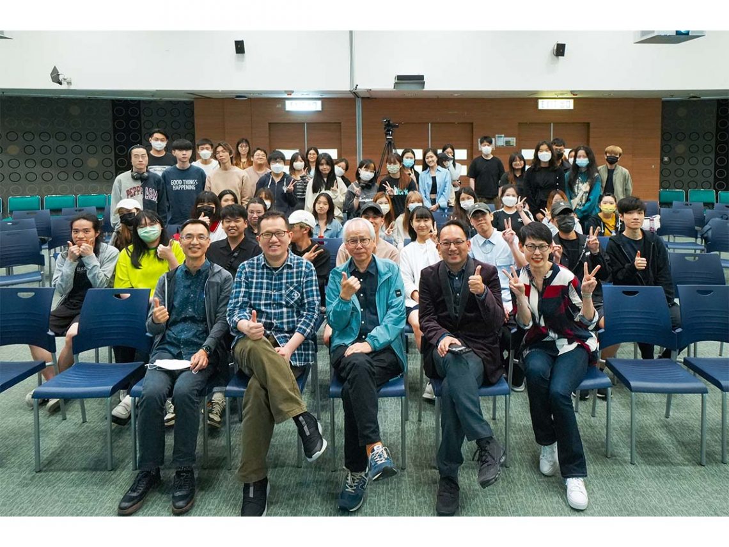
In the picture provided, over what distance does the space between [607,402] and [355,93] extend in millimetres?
8825

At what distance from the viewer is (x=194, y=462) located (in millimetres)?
3059

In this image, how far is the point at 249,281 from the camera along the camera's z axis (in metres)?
3.26

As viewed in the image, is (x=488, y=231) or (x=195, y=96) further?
(x=195, y=96)

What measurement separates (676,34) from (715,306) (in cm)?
430

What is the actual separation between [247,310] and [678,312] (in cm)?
305

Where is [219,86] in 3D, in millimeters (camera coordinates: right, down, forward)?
(-2614, -3367, 10320)

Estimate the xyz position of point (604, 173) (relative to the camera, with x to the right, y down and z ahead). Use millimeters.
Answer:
(3188, -1324, 7625)

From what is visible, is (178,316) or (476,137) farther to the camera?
(476,137)

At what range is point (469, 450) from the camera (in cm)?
344

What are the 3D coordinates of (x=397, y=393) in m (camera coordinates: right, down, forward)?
(0.17, 0.64, 3.04)

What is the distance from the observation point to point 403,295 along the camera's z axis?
331cm

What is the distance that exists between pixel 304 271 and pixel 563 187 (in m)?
4.46

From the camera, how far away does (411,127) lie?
484 inches

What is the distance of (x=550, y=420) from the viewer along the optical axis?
309cm

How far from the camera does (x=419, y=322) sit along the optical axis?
3.28 m

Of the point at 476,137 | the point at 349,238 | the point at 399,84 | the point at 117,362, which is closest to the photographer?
the point at 349,238

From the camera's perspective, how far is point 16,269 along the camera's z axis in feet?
28.2

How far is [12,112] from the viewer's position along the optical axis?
11.8m

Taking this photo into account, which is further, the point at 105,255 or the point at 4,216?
the point at 4,216

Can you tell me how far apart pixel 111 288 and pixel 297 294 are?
1482mm

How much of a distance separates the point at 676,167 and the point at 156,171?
11629 millimetres

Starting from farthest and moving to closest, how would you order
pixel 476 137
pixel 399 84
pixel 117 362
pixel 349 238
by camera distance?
pixel 476 137, pixel 399 84, pixel 117 362, pixel 349 238
